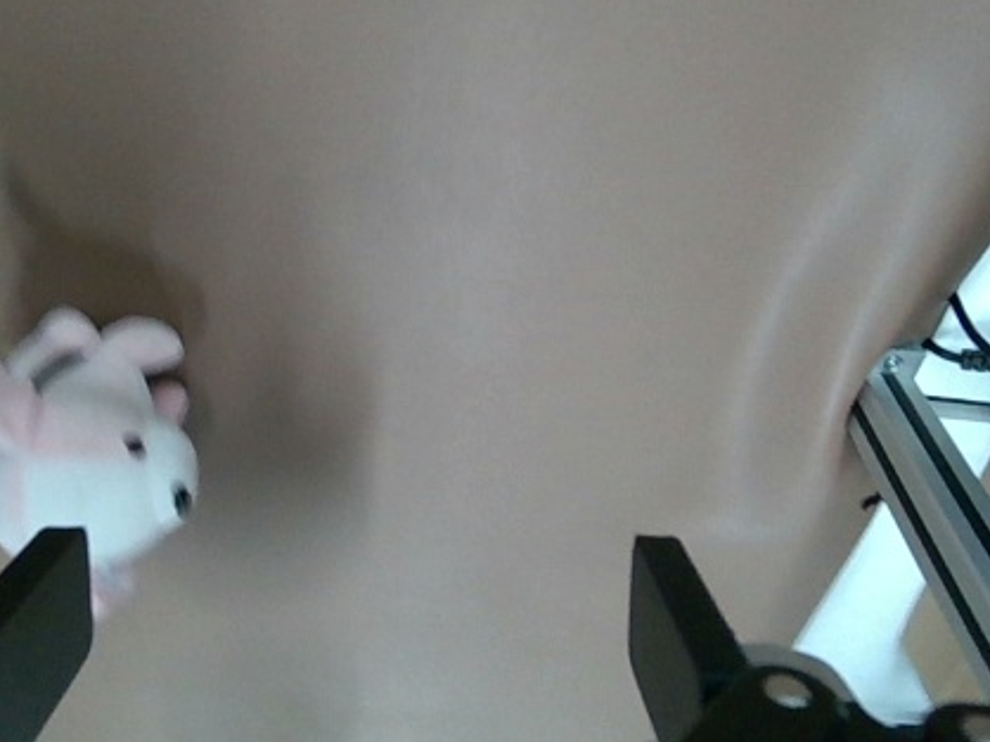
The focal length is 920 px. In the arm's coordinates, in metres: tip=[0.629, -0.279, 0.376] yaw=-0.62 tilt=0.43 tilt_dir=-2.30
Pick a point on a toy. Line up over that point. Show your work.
Toy: at (88, 449)
Going straight down, the gripper lands at: (430, 23)
Error right in the picture: about -0.176 m
Error up in the picture: about -0.189 m
Picture right, in the arm's axes = (cos(yaw), sin(yaw)) = (cos(-0.62), sin(-0.62)) = (0.814, -0.581)
Picture up, in the arm's axes = (-sin(yaw), cos(yaw)) = (0.581, 0.814)
Move = error right * picture right + error up * picture up = -0.176 * (0.814, -0.581) + (-0.189) * (0.581, 0.814) = (-0.253, -0.052) m
Target = tip + move = (0.629, -0.279) + (-0.253, -0.052) = (0.376, -0.331) m
Distance to move = sqrt((-0.253)^2 + (-0.052)^2) = 0.258 m
Lined up before the move (within 0.02 m)? 0.258 >= 0.02, so no
